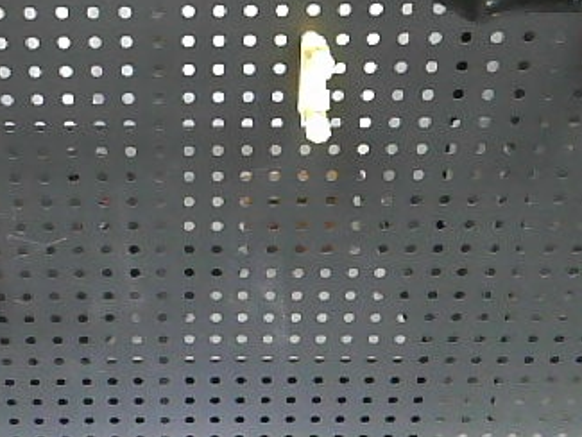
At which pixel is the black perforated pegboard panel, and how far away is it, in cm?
(31, 113), 46.4 cm
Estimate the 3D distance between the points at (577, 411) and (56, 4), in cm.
40.9
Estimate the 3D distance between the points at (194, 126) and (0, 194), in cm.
11.3
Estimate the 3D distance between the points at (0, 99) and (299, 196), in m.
0.170
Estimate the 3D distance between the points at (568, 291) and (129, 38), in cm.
29.7
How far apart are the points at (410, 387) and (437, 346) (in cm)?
3.5
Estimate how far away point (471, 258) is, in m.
0.508
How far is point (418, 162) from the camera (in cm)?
47.9
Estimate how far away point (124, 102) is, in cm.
46.5
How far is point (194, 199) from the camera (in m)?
0.492
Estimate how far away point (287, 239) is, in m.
0.500
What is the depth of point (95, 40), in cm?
44.9
